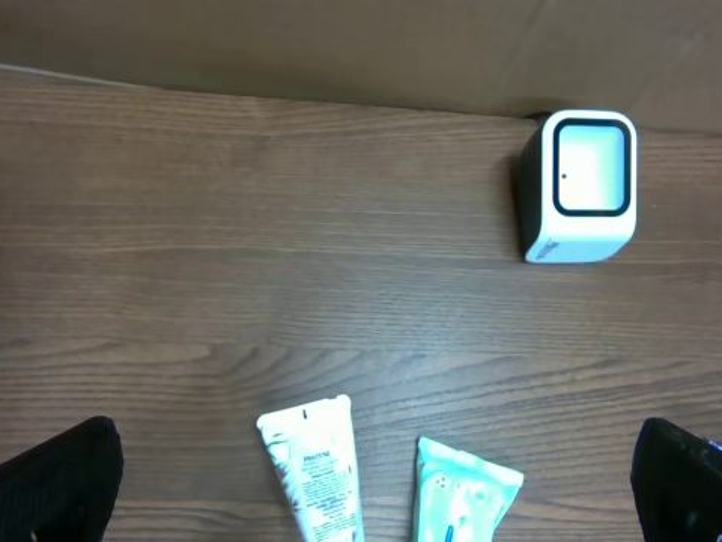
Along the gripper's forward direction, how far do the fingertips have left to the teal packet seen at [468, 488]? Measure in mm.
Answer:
202mm
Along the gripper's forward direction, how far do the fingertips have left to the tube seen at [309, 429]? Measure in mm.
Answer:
221mm
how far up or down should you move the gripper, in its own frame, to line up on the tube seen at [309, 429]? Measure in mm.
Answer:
209mm down
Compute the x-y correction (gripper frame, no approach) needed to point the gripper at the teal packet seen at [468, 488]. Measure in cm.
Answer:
8.0cm to the right, 25.3cm down
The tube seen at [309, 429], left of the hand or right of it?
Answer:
Left
